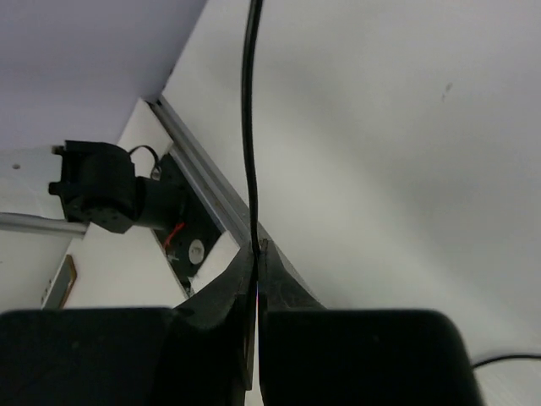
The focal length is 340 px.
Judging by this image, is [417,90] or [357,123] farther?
[357,123]

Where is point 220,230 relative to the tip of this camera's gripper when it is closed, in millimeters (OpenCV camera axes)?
(-54, 9, 233)

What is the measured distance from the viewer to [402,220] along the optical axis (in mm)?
242

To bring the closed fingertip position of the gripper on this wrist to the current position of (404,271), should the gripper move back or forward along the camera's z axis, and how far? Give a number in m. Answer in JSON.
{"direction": "forward", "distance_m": 0.085}

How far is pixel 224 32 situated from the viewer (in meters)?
0.46

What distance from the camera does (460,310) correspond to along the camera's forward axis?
206mm

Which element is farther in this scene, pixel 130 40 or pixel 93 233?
pixel 93 233

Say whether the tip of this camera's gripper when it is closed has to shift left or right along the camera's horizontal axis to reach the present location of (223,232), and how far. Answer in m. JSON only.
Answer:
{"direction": "left", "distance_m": 0.050}

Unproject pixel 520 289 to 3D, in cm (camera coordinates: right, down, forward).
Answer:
(14.1, 4.8, 18.7)

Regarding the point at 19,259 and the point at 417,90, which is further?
the point at 19,259

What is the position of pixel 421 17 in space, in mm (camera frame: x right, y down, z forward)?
(118, -148, 260)

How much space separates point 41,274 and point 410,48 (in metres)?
0.88

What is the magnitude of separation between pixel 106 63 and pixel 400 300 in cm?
58.0

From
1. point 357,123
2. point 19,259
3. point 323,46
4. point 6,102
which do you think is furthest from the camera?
point 19,259

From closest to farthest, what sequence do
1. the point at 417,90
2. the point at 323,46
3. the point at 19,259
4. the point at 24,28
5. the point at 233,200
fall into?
1. the point at 417,90
2. the point at 323,46
3. the point at 233,200
4. the point at 24,28
5. the point at 19,259

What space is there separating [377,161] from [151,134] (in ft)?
1.37

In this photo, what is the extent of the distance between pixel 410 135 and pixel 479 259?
0.10 metres

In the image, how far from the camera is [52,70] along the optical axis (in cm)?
52.8

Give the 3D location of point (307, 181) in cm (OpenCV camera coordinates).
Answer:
(3.3, -2.2, 31.1)

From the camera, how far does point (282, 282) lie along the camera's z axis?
0.10 metres

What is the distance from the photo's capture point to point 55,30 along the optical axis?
0.50 metres

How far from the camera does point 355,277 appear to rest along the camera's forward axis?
0.26 metres

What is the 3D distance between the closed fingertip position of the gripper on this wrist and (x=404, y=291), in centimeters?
13.4

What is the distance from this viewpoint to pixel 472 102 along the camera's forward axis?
0.22 m

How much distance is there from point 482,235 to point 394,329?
0.21 m

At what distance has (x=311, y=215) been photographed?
30.0 cm

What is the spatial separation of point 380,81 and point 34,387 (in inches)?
11.62
